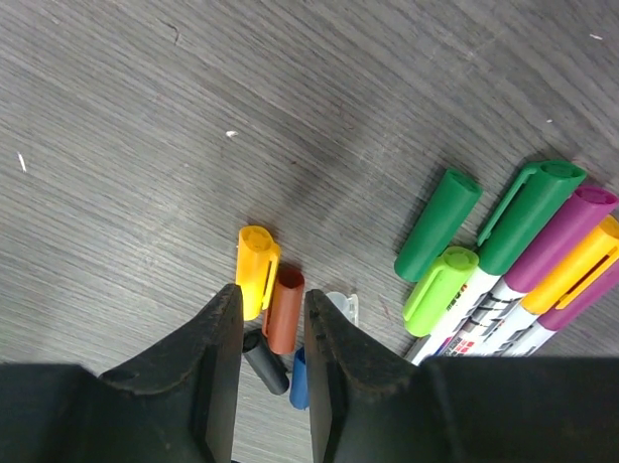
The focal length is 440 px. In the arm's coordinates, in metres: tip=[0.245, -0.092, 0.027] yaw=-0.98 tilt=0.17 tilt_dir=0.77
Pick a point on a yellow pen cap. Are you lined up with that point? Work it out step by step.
Yellow pen cap: pixel (603, 246)
Where the gripper would land: (271, 279)
Gap right in the picture ≈ 0.102 m
Gap up in the picture ≈ 0.025 m
Picture right, in the arm's axes = (cos(yaw), sin(yaw)) = (cos(-0.98), sin(-0.98)) = (0.557, -0.830)
Picture up, in the arm's axes = (-sin(yaw), cos(yaw)) = (0.830, 0.557)
Move = gap right × picture right + gap up × picture up = 0.102 × (0.557, -0.830) + 0.025 × (0.830, 0.557) = (0.078, -0.071) m
Goal = tip + move = (0.245, -0.092) + (0.078, -0.071) = (0.323, -0.163) m
Length of the move = √(0.078² + (-0.071)²) = 0.105 m
Lined up (within 0.02 m)? 0.105 ≥ 0.02, so no
